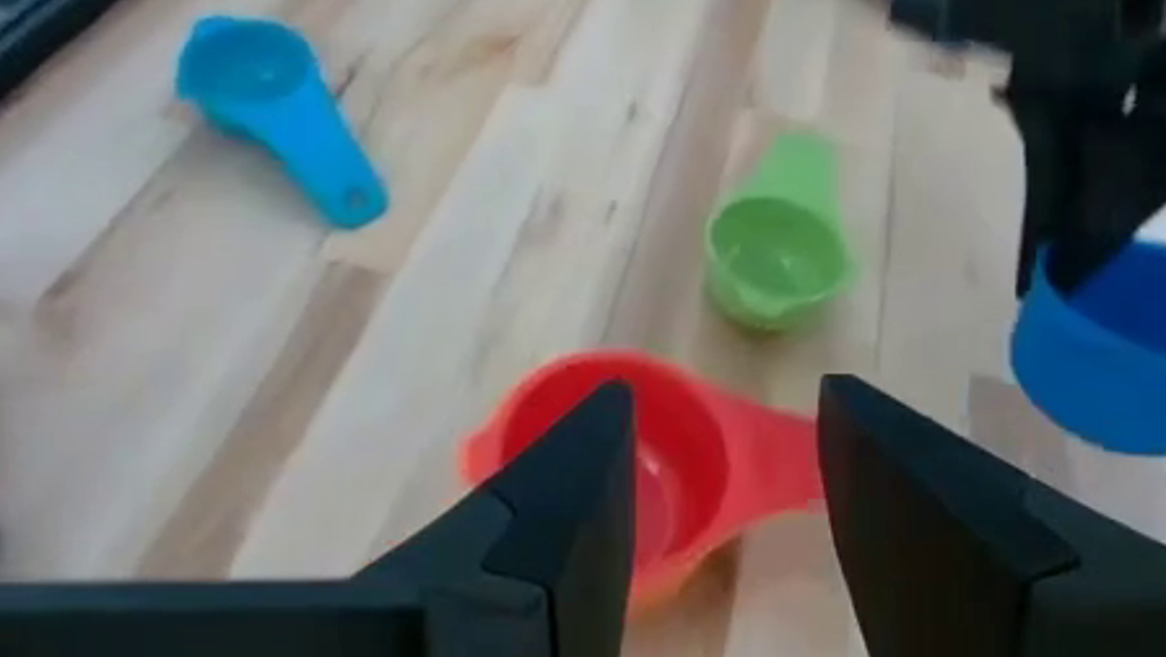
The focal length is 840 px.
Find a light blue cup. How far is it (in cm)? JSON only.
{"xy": [253, 76], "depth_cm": 42.4}
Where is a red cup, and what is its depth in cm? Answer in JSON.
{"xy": [725, 450], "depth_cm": 29.0}
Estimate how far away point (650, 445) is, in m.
0.321
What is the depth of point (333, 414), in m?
0.338
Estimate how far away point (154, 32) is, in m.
0.474
